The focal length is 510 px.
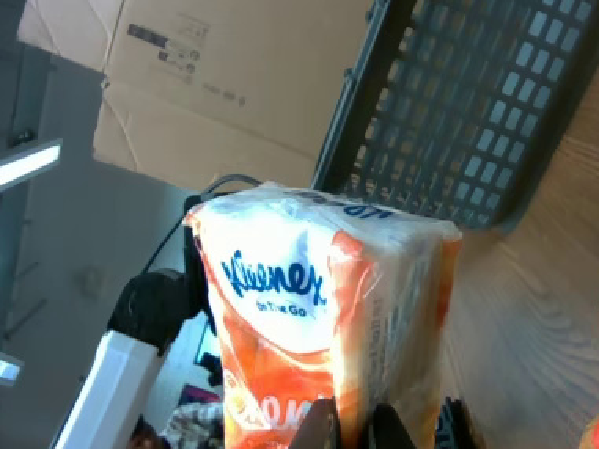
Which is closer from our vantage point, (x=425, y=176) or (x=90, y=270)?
(x=425, y=176)

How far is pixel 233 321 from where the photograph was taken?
0.108 meters

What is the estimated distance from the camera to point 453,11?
572mm

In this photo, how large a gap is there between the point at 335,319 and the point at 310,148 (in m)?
0.951

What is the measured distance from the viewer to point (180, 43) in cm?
97.8

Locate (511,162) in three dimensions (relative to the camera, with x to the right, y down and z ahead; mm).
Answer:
(272, -80, 627)

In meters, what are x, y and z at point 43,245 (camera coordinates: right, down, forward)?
(-1.873, 0.161, 4.002)

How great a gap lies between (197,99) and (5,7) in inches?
114.82

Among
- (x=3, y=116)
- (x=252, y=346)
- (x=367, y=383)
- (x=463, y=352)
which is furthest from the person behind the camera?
(x=3, y=116)

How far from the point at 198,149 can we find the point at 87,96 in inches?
119.51

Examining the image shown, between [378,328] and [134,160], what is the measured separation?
1.051m

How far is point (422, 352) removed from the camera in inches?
3.74

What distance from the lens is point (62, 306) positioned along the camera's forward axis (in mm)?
4149

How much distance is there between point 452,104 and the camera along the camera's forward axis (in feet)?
1.985

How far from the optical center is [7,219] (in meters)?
3.842

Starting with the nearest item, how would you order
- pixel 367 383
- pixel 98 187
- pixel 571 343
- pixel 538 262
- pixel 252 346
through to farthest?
pixel 367 383
pixel 252 346
pixel 571 343
pixel 538 262
pixel 98 187

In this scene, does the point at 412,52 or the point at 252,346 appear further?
the point at 412,52

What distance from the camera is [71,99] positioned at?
3.697m

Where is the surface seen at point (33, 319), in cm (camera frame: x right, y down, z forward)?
(-203.4, 74.1, 417.4)

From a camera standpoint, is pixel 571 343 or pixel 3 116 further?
pixel 3 116

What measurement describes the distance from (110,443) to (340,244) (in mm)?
495

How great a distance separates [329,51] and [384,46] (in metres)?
0.406

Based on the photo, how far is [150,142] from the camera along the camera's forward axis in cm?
104.3
